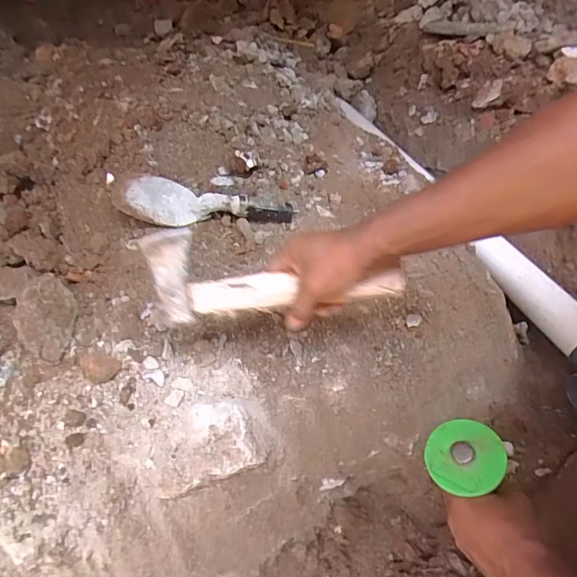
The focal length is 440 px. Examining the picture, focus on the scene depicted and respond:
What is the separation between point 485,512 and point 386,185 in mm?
603

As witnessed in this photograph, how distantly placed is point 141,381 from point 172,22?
51.49 inches

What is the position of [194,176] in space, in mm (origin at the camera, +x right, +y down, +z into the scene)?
(-153, -183, 713)

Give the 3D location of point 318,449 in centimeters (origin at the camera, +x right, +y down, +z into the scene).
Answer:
(4.1, 21.5, 58.6)

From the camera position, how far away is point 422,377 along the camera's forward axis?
632 mm

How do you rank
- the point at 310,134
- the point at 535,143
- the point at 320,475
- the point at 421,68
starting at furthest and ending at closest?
1. the point at 421,68
2. the point at 310,134
3. the point at 320,475
4. the point at 535,143

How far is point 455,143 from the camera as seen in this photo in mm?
1143

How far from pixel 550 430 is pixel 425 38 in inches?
48.90

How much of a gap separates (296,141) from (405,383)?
50.8cm

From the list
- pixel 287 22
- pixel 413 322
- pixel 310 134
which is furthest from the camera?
pixel 287 22

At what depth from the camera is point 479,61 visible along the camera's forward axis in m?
1.178

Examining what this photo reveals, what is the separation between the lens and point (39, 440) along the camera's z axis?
527 millimetres

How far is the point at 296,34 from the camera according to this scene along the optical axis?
4.892ft

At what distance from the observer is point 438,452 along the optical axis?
452 mm

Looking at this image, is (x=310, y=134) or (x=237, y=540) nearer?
(x=237, y=540)

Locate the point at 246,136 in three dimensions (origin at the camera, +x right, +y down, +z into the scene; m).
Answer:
(-0.077, -0.275, 0.793)

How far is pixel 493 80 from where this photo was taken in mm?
1111

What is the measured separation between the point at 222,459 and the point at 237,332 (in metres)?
0.162

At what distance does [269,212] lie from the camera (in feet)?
2.237

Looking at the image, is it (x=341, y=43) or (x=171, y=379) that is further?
(x=341, y=43)

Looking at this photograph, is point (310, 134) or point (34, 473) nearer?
point (34, 473)

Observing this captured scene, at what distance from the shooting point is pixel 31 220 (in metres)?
0.673

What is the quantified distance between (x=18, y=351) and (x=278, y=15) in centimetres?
145.7
